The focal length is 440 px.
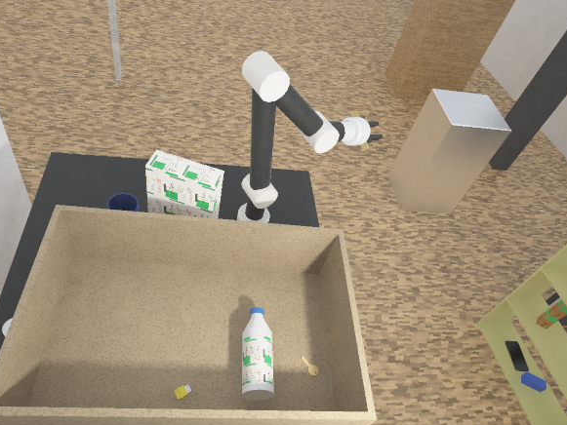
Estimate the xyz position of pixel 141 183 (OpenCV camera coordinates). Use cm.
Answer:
(-38.3, -7.7, 117.4)

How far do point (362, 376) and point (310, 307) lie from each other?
0.280 meters

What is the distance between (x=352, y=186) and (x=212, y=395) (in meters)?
2.012

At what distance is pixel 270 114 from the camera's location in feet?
2.819

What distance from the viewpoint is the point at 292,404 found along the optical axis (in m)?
0.870

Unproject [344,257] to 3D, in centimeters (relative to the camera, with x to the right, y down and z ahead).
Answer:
(12.8, 9.6, 92.5)

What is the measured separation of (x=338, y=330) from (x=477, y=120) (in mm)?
1744

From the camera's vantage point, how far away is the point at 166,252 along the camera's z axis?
38.98 inches

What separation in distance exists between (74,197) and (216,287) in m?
0.438

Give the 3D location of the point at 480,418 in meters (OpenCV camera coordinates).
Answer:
(0.853, 0.893, 1.896)

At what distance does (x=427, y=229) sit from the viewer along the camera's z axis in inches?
102.08

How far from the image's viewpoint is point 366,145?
3.558 feet

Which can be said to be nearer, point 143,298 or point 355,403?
point 355,403

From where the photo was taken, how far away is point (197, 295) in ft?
3.232

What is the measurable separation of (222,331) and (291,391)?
190 millimetres

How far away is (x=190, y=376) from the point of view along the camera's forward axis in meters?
0.865

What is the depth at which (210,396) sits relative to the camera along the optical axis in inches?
33.40

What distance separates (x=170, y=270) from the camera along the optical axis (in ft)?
3.326

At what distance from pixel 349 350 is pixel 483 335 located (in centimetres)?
163.8
